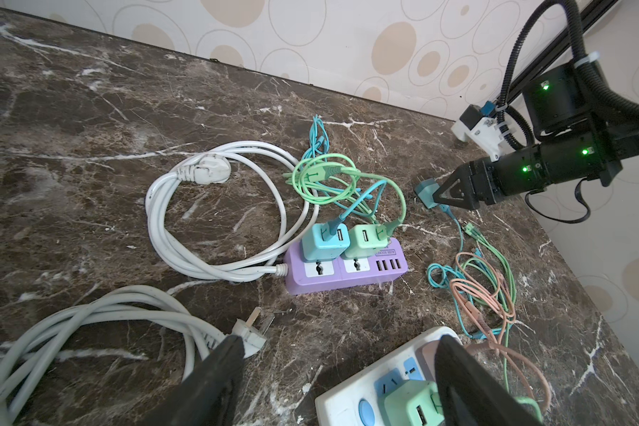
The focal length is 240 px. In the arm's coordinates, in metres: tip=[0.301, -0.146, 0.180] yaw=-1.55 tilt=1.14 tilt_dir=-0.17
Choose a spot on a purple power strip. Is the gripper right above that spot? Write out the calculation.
Purple power strip: pixel (378, 269)
Where the gripper would land: (263, 381)
Offset right in the image ≈ 0.118 m
Offset up in the image ≈ 0.112 m
Image right, in the arm's axes = (cos(yaw), sin(yaw)) = (cos(-1.55), sin(-1.55)) = (0.021, -1.000)
Image up, in the arm's axes = (-sin(yaw), cos(yaw)) = (1.000, 0.021)
Move = offset right × image right + offset up × image up = 0.118 × (0.021, -1.000) + 0.112 × (1.000, 0.021) = (0.114, -0.116) m
Target = tip + move = (0.301, -0.146) + (0.114, -0.116) = (0.415, -0.262) m
Distance to move = √(0.114² + (-0.116)²) = 0.163 m
Lined up (within 0.02 m)? 0.163 ≥ 0.02, so no
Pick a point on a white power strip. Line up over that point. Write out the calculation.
White power strip: pixel (352, 398)
Where the gripper would land: (263, 381)
Offset right in the image ≈ 0.077 m
Offset up in the image ≈ -0.013 m
Image right, in the arm's axes = (cos(yaw), sin(yaw)) = (cos(-1.55), sin(-1.55)) = (0.021, -1.000)
Image up, in the arm's axes = (-sin(yaw), cos(yaw)) = (1.000, 0.021)
Move = offset right × image right + offset up × image up = 0.077 × (0.021, -1.000) + (-0.013) × (1.000, 0.021) = (-0.011, -0.077) m
Target = tip + move = (0.301, -0.146) + (-0.011, -0.077) = (0.290, -0.223) m
Distance to move = √((-0.011)² + (-0.077)²) = 0.078 m
Lined up before the move (within 0.02 m)? 0.078 ≥ 0.02, so no
